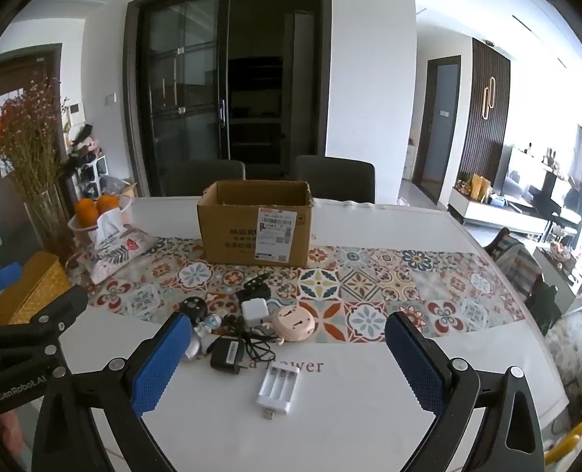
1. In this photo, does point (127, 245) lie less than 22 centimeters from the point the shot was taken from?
no
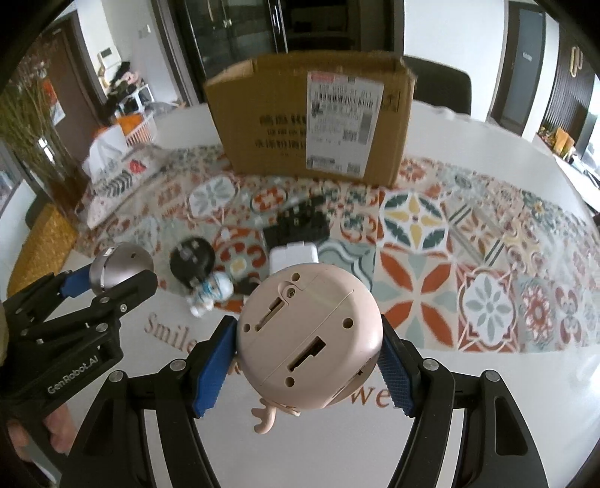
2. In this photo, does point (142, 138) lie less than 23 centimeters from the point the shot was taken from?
no
